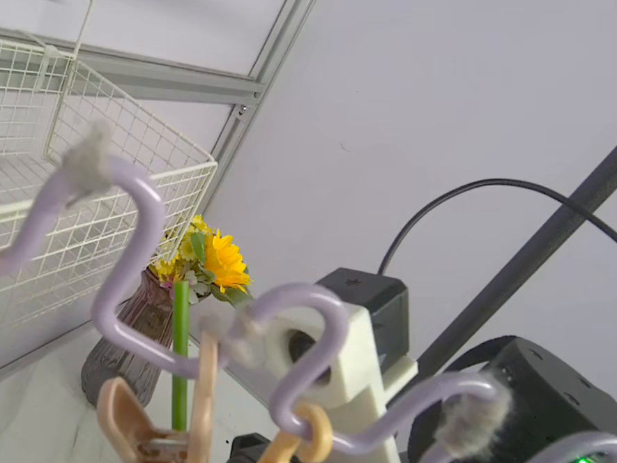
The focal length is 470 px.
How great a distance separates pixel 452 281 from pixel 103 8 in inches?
22.60

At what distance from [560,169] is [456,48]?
0.612 ft

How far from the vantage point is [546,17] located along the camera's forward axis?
0.678 metres

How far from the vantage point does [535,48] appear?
2.244 ft

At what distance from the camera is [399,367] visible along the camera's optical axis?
190 mm

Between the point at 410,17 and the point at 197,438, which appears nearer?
the point at 197,438

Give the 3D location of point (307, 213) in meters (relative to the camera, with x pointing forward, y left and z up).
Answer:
(0.788, 0.010, 0.025)

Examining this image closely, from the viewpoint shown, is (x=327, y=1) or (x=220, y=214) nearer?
(x=327, y=1)

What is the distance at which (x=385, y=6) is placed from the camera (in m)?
0.713

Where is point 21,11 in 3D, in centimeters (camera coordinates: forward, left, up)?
(30.2, 20.2, 15.0)

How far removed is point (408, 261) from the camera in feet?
2.501

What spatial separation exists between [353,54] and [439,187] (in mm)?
211

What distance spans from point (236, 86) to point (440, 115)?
0.887 ft

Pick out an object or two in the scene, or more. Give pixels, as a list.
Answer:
- stem (180, 322)

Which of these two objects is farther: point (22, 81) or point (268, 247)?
point (268, 247)

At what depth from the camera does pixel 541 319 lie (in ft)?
2.414

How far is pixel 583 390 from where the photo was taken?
0.246 m

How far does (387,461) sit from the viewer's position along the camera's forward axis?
0.184 metres
